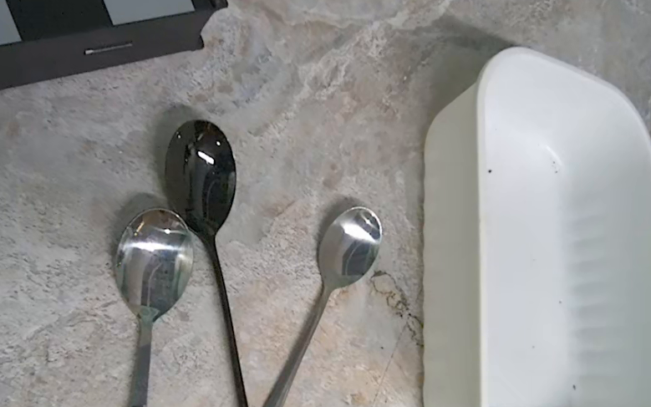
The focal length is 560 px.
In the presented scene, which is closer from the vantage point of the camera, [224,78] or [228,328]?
[228,328]

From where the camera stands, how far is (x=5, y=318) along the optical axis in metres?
0.24

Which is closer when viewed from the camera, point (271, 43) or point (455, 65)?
point (271, 43)

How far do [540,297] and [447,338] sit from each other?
0.12 m

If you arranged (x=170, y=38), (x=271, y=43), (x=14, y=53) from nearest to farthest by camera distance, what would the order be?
(x=14, y=53), (x=170, y=38), (x=271, y=43)

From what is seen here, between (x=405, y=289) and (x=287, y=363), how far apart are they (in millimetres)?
93

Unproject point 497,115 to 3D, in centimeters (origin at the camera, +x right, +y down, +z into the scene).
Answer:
(12.0, -5.5, 40.9)

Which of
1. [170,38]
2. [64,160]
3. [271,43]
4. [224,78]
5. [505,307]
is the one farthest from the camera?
[505,307]

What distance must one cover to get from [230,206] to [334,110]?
0.315 feet

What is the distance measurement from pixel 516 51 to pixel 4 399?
32.4 centimetres

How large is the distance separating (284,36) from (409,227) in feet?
0.44

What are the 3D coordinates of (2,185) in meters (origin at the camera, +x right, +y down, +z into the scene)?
(-0.149, -0.007, 0.255)

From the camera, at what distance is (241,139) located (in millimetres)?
321

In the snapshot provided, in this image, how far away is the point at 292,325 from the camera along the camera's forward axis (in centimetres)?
30.9

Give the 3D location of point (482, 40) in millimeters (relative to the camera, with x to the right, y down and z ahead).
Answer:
(116, -111, 440)

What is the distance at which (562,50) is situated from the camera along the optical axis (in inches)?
19.16

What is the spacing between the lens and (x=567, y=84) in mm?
387

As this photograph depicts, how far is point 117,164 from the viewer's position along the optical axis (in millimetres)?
284

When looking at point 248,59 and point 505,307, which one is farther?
point 505,307

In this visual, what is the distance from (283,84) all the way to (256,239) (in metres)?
0.09

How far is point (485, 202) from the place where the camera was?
1.019 feet

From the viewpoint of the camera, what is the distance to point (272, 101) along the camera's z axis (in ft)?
1.11

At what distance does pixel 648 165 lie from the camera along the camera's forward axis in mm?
398
